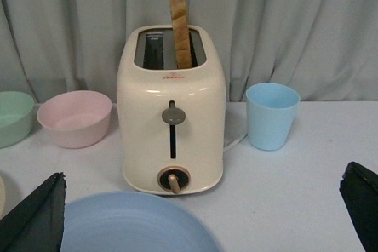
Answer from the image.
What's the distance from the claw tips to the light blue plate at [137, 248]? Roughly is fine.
31 centimeters
